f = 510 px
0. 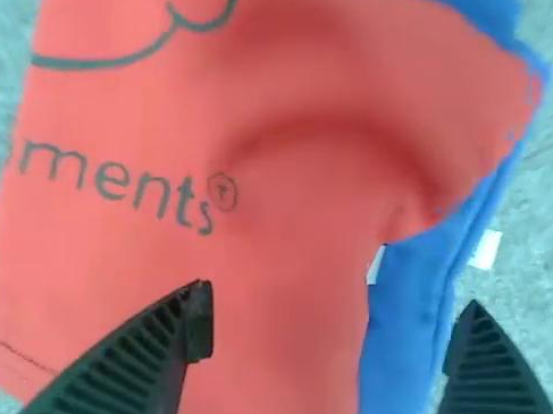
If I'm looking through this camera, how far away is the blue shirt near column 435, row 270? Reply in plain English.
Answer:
Estimated at 17.5 centimeters.
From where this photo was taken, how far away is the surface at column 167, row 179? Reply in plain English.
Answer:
I'd estimate 16.9 centimeters.
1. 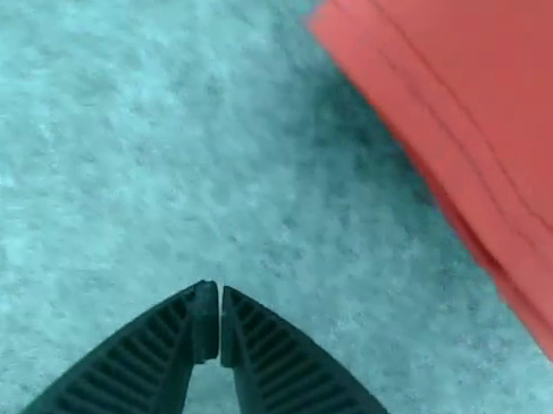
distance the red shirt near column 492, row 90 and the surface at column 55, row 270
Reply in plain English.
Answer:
14.9 centimeters or so.
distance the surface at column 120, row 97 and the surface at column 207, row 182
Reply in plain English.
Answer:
3.9 centimeters
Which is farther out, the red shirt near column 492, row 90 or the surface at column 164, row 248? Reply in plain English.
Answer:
That would be the surface at column 164, row 248.
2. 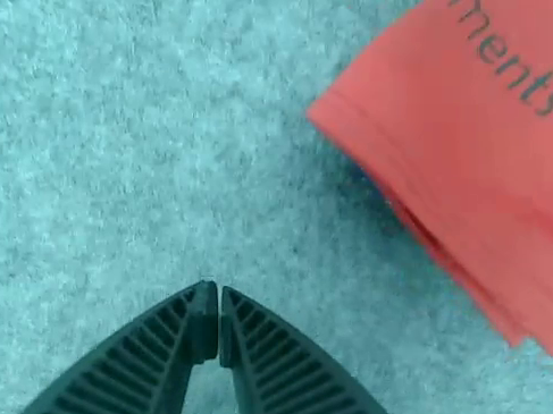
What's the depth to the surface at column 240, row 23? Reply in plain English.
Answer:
Its depth is about 25.3 centimeters.
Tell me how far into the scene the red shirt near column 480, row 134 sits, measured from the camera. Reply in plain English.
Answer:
It's about 22.3 centimeters away.
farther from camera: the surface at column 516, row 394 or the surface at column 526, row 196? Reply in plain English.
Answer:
The farther one is the surface at column 516, row 394.
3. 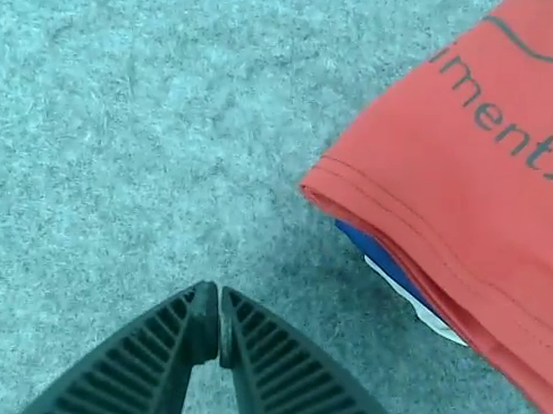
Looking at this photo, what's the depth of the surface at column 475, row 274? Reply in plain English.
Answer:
18.3 centimeters, roughly.
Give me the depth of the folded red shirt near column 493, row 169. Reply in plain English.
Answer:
Roughly 20.9 centimeters.
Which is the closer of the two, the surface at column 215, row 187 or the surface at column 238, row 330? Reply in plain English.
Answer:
The surface at column 238, row 330, by the look of it.
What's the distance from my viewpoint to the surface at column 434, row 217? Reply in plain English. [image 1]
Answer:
18.4 centimeters or so.
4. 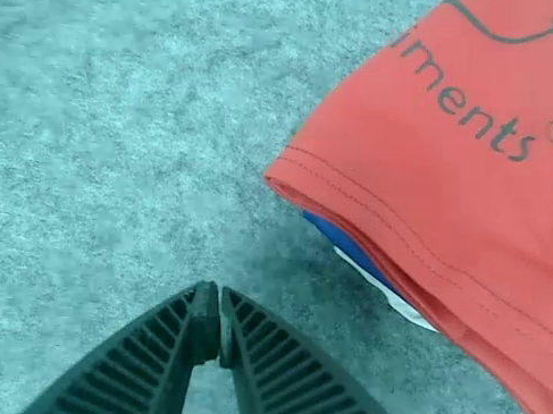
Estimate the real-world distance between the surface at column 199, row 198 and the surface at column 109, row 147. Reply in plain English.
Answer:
roughly 4.4 centimeters
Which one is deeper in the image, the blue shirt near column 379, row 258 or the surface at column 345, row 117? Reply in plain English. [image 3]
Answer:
I'd go with the surface at column 345, row 117.
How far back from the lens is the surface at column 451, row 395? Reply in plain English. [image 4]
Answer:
Looks like 21.5 centimeters.
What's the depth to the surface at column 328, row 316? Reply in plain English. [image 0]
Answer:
16.8 centimeters, roughly.
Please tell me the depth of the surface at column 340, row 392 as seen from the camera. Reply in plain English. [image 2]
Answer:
The depth is 9.4 centimeters.
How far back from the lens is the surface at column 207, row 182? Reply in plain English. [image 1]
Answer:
The surface at column 207, row 182 sits about 17.4 centimeters away.
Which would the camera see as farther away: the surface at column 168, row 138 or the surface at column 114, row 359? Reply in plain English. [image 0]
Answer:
My answer is the surface at column 168, row 138.
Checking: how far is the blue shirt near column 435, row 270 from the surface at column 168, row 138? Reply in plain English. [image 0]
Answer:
Around 9.9 centimeters.
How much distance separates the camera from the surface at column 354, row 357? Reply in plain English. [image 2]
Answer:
Estimated at 25.3 centimeters.
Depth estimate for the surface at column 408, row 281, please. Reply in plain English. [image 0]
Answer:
It's 17.5 centimeters away.
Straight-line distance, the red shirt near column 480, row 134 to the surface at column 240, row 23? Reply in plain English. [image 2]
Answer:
Looks like 12.4 centimeters.
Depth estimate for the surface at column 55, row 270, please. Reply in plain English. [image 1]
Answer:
It's 17.8 centimeters away.
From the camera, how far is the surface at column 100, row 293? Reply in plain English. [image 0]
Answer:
17.7 centimeters or so.
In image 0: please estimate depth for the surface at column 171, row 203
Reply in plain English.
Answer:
Approximately 17.1 centimeters.
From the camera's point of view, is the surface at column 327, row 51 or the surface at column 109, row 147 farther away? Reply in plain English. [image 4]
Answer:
It's the surface at column 327, row 51.
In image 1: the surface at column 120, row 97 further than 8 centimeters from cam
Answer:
Yes
